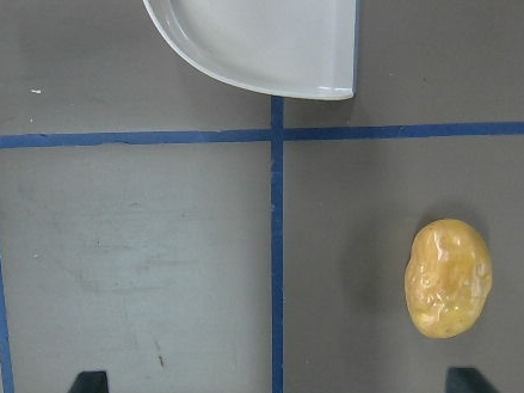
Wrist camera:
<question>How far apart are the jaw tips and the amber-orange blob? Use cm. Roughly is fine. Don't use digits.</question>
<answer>thirty centimetres</answer>
